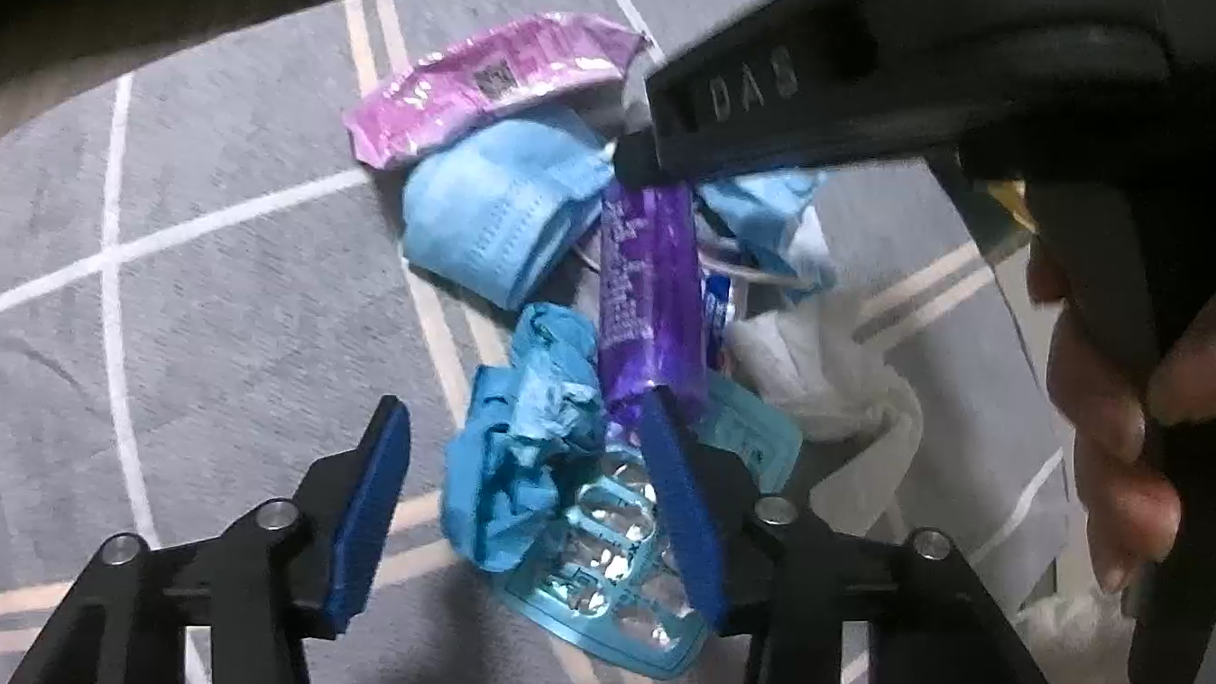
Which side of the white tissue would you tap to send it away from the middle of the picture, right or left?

left

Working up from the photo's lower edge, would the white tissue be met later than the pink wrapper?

no

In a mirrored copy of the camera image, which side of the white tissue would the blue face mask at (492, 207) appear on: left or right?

right

